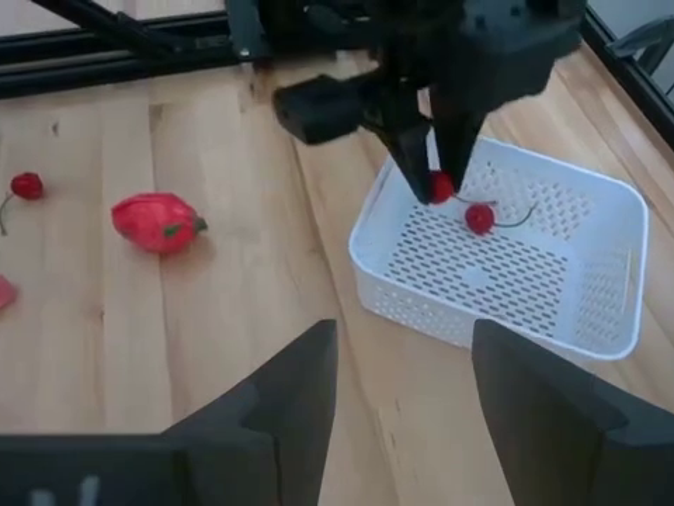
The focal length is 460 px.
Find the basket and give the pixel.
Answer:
(386, 267)

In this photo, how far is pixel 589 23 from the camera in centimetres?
53.7

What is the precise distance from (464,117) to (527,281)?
0.171 meters

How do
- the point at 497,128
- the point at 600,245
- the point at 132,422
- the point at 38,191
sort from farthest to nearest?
the point at 497,128 > the point at 38,191 > the point at 600,245 > the point at 132,422

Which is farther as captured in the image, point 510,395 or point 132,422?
point 132,422

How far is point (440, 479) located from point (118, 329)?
26.6 cm

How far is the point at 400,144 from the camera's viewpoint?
0.860 feet

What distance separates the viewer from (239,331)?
0.364 metres

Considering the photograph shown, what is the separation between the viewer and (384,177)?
1.124 ft

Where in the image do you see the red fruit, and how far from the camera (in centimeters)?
(441,186), 30.5 centimeters

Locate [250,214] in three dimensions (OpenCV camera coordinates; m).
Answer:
(-0.077, -0.035, 0.419)

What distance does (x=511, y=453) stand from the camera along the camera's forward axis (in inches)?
3.26

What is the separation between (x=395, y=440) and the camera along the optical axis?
321 mm

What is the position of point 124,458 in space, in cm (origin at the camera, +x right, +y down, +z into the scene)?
(-1.6, 1.6, 3.6)

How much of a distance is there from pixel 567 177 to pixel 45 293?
428 mm

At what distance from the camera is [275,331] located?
363 millimetres

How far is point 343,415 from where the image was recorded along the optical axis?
0.330 metres

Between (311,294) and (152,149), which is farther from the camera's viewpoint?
(152,149)

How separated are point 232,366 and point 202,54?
0.347 metres
